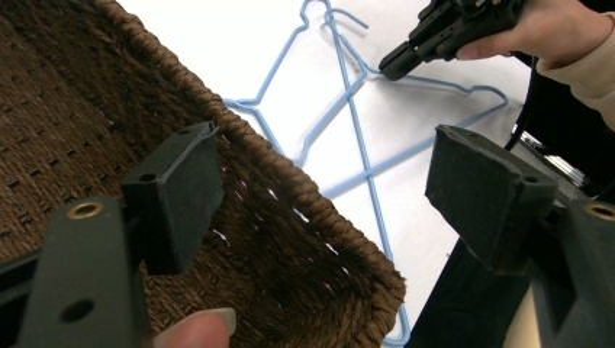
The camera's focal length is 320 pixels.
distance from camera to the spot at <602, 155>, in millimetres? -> 1181 millimetres.
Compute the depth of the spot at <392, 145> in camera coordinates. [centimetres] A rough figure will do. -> 31 centimetres.
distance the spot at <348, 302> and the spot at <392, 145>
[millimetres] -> 219 millimetres.
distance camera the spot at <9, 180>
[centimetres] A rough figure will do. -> 19 centimetres.
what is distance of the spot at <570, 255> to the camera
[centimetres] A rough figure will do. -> 6 centimetres.
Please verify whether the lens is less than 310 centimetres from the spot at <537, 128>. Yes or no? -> Yes.
